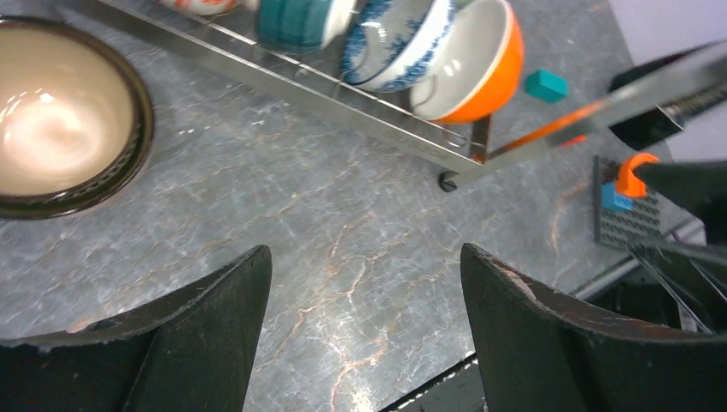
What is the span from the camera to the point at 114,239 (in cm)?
28.0

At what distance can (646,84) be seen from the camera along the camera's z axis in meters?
0.223

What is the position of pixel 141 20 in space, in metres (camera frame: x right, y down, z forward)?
(-0.154, -0.126, 0.248)

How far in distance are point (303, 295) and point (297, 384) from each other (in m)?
0.074

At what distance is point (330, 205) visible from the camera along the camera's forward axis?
355 millimetres

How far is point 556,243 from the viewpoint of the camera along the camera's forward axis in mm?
467

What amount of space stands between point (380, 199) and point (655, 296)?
0.357 meters

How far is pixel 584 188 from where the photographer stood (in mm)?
509

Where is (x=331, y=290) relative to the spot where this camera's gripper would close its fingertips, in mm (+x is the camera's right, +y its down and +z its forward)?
(-33, 58, 191)

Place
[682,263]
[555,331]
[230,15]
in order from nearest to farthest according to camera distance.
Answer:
[555,331] → [682,263] → [230,15]

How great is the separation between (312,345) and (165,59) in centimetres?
28.0

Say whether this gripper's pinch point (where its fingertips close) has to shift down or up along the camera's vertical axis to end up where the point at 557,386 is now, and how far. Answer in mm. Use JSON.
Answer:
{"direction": "down", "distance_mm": 17}

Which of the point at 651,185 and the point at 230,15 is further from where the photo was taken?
the point at 230,15

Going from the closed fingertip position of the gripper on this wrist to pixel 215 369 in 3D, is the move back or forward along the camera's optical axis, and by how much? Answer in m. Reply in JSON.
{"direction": "back", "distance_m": 0.056}

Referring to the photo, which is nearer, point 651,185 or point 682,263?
point 682,263

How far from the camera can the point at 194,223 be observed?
1.000 feet

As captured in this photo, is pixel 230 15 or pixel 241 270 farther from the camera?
pixel 230 15

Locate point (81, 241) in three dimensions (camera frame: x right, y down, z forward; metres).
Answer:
(-0.213, 0.025, 0.272)

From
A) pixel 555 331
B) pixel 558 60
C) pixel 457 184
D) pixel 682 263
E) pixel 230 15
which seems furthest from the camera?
pixel 558 60

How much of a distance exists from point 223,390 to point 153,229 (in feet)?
0.777

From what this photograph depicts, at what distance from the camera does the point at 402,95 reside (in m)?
0.392

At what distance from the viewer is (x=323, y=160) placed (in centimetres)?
36.1

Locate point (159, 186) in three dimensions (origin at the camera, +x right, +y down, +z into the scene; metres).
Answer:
(-0.171, -0.017, 0.299)

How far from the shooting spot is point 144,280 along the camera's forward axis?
11.15 inches

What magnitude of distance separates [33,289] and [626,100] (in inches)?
16.52

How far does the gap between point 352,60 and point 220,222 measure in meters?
0.190

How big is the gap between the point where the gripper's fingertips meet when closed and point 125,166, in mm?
183
